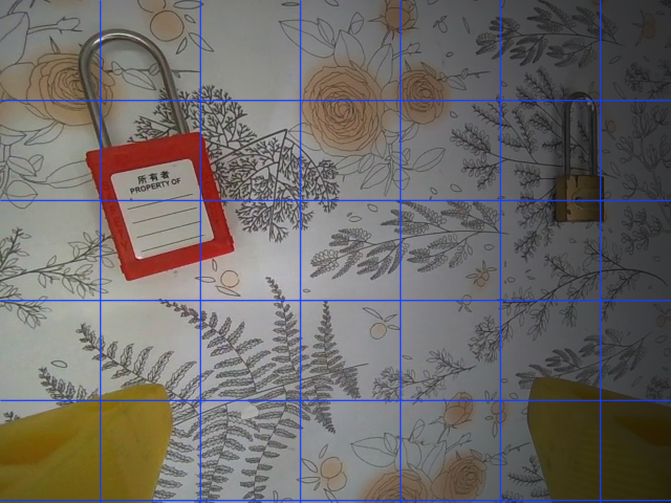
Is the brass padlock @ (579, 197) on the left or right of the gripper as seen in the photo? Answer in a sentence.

In this image, the brass padlock @ (579, 197) sits on the gripper's right.

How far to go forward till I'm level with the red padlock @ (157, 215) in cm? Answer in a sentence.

Depth-wise, along the approach, the red padlock @ (157, 215) lies in front of the fingers by 6.3 cm.

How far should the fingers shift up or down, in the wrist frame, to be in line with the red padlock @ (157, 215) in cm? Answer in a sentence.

In the gripper frame, the red padlock @ (157, 215)'s up/down displacement from the approach line is 2.2 cm up.

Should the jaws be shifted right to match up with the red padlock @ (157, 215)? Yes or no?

no

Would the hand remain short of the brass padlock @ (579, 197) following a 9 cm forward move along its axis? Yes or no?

yes

